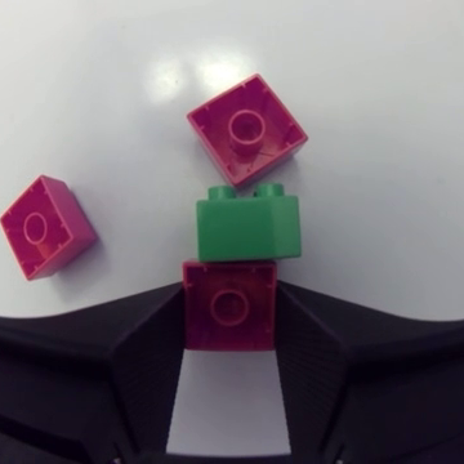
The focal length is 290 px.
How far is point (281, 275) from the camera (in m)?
0.12
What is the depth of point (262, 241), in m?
0.09
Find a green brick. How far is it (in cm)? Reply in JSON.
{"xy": [248, 226], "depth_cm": 8.8}
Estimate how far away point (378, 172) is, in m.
0.12
